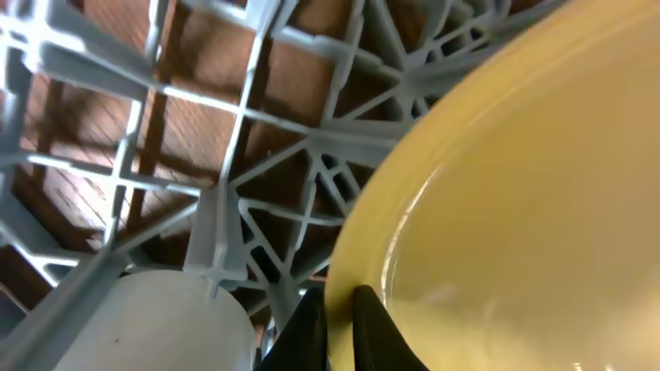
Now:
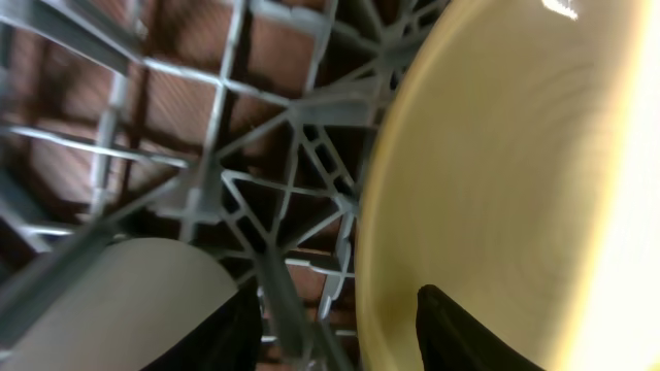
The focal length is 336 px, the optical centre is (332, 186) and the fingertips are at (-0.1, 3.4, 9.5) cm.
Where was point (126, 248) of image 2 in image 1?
[138, 281]
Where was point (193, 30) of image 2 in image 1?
[212, 54]
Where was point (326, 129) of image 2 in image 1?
[345, 159]
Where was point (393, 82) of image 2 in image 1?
[414, 111]
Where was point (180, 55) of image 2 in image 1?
[198, 80]
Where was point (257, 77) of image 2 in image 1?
[275, 103]
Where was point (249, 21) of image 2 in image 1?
[269, 45]
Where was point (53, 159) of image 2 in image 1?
[65, 183]
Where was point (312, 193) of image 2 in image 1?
[330, 223]
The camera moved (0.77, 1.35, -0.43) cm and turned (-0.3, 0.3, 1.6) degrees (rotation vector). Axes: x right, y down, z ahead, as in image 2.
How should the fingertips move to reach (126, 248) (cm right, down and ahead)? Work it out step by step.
Match in image 1: (138, 281)
Lens distortion: small
Without the rotation = (138, 281) rotated by (0.3, -0.3, -1.6) degrees = (139, 285)
Shift in y = 285 − 248 = 37 px
Pixels from centre = 285 − 186 = 99 px
Depth = (focal length × move down − pixels from centre × move ahead) / shift = (336 × 1.35 − 99 × (-0.43)) / 37 = (453.6 − (-42.57)) / 37 = 496.17 / 37 = 13.4 cm
Right of the camera = (x − centre x) × depth / focal length = (126 − 332) × 13.4 / 336 = -8.2 cm
Down from the camera = (y − centre y) × depth / focal length = (248 − 186) × 13.4 / 336 = 2.5 cm
Offset = (right, down, depth) − fingertips = (-8.2, 2.5, 13.4) − (-0.1, 3.4, 9.5) = (-8.1, -0.9, 3.9) cm
Between the fingers? no
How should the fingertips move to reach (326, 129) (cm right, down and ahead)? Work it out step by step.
Match in image 1: (345, 159)
Lens distortion: small
Without the rotation = (345, 159) rotated by (0.3, -0.3, -1.6) degrees = (342, 157)
Shift in y = 157 − 129 = 28 px
Pixels from centre = 157 − 186 = -29 px
Depth = (focal length × move down − pixels from centre × move ahead) / shift = (336 × 1.35 − (-29) × (-0.43)) / 28 = (453.6 − 12.47) / 28 = 441.13 / 28 = 15.8 cm
Right of the camera = (x − centre x) × depth / focal length = (326 − 332) × 15.8 / 336 = -0.3 cm
Down from the camera = (y − centre y) × depth / focal length = (129 − 186) × 15.8 / 336 = -2.7 cm
Offset = (right, down, depth) − fingertips = (-0.3, -2.7, 15.8) − (-0.1, 3.4, 9.5) = (-0.2, -6.1, 6.3) cm
Between the fingers? no
